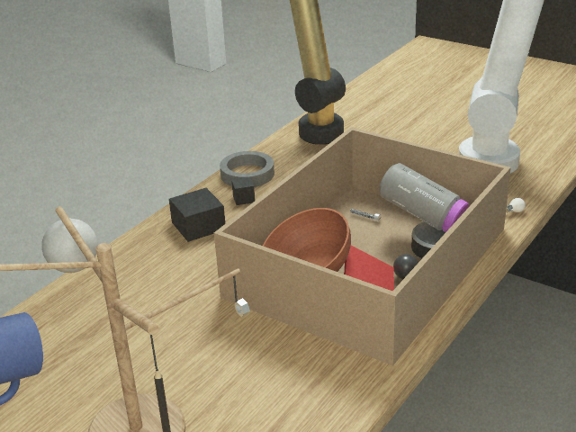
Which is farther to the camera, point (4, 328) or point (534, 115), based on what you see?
point (534, 115)

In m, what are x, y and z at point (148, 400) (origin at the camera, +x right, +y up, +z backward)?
(-0.182, -0.241, -1.142)

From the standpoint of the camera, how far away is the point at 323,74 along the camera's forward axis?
5.615ft

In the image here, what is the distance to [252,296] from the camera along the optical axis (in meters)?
1.30

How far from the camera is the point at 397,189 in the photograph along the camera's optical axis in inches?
55.07

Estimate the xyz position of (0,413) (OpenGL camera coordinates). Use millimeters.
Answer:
(-380, -261, -1151)

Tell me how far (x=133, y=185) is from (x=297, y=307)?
1800 millimetres

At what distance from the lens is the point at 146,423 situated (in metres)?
1.11

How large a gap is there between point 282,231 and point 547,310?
1.19m

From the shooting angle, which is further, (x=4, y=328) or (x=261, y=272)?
(x=261, y=272)

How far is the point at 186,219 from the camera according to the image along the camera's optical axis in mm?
1458

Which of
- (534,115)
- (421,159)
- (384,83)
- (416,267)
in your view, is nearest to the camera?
(416,267)

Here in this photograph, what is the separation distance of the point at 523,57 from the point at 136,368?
852mm

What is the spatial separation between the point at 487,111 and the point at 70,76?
262.2 centimetres

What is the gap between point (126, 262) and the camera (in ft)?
4.72

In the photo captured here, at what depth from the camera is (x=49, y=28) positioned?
14.217 ft

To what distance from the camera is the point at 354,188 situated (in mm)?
1607
